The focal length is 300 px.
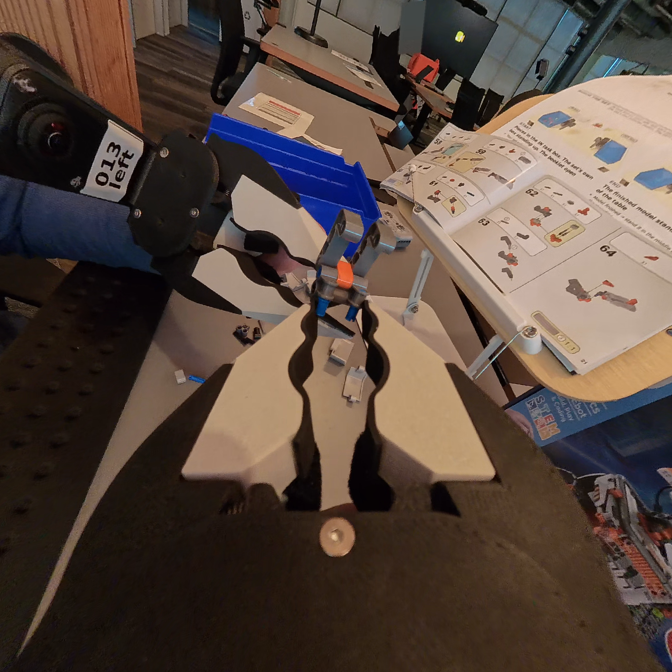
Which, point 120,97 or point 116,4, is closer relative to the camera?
point 116,4

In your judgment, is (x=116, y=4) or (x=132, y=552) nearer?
(x=132, y=552)

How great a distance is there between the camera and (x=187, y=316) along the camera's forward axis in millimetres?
358

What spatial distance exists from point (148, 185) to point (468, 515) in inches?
8.85

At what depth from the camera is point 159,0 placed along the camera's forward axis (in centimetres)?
352.6

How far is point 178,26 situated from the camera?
4.299m

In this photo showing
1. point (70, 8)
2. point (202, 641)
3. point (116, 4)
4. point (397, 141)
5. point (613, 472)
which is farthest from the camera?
point (397, 141)

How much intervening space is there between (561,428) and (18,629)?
1.497 feet

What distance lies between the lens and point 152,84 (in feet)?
8.947

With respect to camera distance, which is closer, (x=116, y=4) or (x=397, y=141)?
(x=116, y=4)

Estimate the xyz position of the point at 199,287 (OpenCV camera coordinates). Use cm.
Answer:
(-8.2, -3.0, 17.8)

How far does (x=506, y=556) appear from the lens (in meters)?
0.047

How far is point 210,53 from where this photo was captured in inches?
157.87

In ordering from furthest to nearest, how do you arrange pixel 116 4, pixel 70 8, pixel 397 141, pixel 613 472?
pixel 397 141, pixel 116 4, pixel 70 8, pixel 613 472

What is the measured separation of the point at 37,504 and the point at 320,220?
17.39 inches

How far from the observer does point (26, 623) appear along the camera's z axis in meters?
0.181

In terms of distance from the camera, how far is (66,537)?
209 mm

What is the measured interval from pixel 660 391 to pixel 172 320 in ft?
1.587

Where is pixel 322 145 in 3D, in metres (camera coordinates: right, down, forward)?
(-0.044, -0.639, 0.977)

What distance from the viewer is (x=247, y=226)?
166 mm

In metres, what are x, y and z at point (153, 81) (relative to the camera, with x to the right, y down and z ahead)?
(-1.718, -2.406, 2.773)

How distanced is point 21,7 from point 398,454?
2.546 ft

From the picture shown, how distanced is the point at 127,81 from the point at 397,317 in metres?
0.699
